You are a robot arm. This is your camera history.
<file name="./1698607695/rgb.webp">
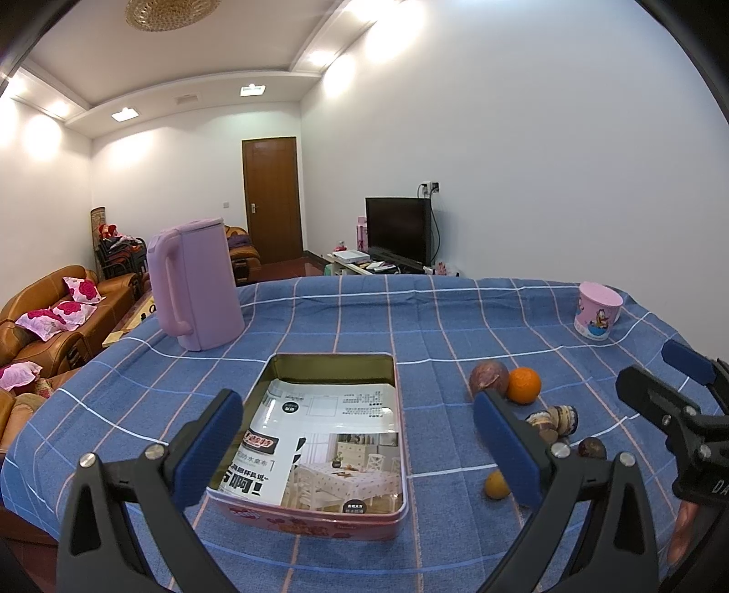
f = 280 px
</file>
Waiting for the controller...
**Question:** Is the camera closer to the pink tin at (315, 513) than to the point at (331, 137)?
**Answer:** yes

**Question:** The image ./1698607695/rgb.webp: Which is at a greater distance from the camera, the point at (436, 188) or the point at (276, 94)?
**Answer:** For the point at (436, 188) versus the point at (276, 94), the deeper object is the point at (276, 94).

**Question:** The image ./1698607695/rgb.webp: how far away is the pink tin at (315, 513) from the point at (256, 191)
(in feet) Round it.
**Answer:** Straight-line distance, the point at (256, 191) to the pink tin at (315, 513): 15 feet.

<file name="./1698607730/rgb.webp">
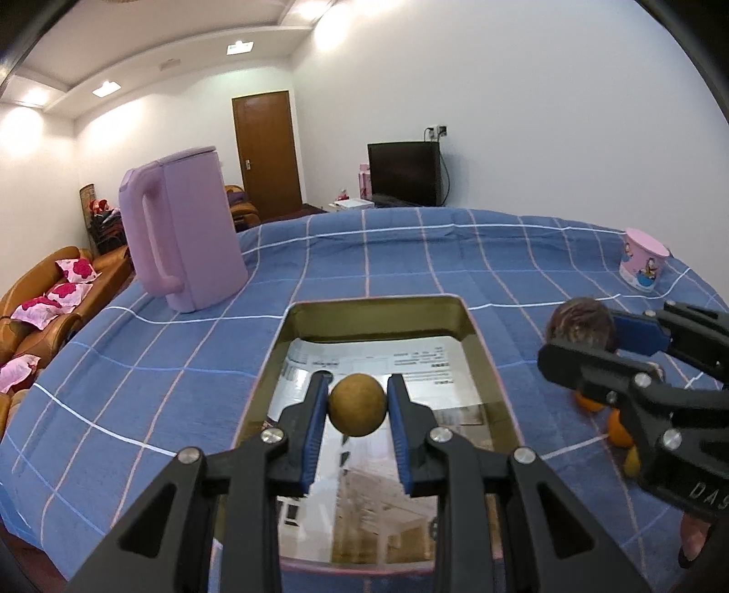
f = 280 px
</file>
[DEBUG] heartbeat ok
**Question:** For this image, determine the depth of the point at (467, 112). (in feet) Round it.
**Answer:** The z-distance from the camera to the point at (467, 112) is 4 feet.

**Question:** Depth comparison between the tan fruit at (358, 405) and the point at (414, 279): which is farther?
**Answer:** In terms of distance to the camera, between the tan fruit at (358, 405) and the point at (414, 279) the larger belongs to the point at (414, 279).

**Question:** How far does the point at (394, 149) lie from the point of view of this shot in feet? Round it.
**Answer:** In this image, the depth of the point at (394, 149) is roughly 5 feet.

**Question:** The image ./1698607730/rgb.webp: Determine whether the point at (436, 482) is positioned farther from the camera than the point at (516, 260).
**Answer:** no

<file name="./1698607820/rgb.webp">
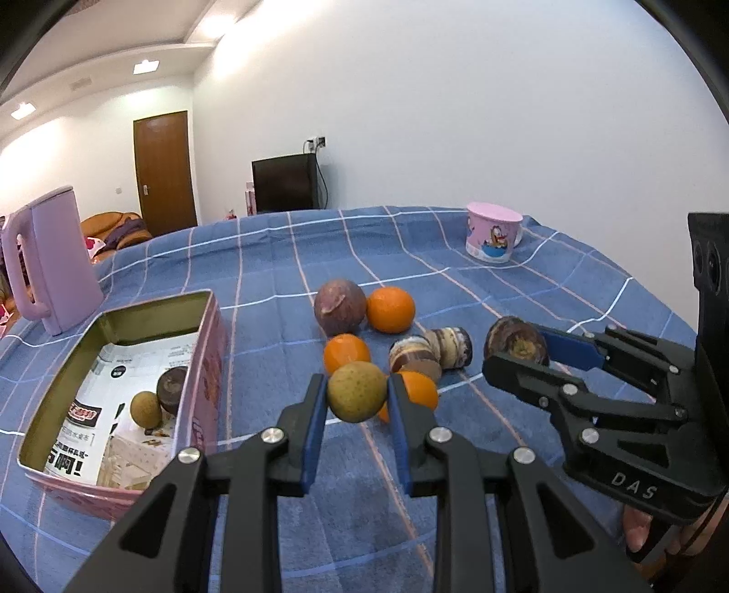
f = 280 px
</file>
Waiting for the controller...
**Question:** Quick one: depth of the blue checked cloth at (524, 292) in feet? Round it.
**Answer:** The blue checked cloth at (524, 292) has a depth from the camera of 1 foot.

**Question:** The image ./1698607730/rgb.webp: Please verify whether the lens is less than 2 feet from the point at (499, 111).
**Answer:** no

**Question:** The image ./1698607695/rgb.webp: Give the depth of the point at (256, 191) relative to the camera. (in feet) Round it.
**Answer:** The range from the camera to the point at (256, 191) is 13 feet.

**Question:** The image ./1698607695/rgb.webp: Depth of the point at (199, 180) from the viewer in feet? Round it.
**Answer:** The distance between the lens and the point at (199, 180) is 11 feet.

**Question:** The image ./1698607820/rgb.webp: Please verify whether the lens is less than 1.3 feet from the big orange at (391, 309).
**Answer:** yes

